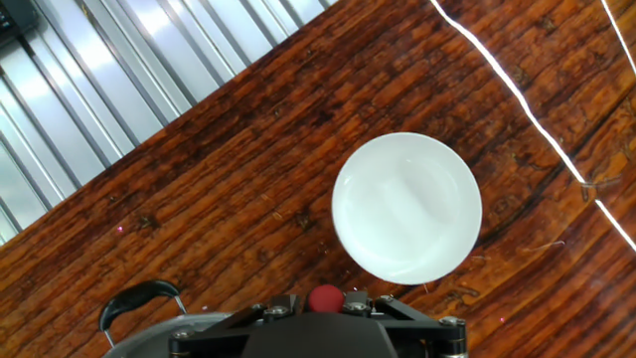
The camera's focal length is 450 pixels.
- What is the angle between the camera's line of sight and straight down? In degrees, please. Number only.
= 7
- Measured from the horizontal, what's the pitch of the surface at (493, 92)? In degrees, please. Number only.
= 0
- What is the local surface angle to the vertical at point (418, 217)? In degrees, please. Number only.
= 85
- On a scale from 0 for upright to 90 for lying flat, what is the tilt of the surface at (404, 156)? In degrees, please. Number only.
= 32
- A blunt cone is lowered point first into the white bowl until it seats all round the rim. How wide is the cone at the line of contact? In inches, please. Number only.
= 5.7
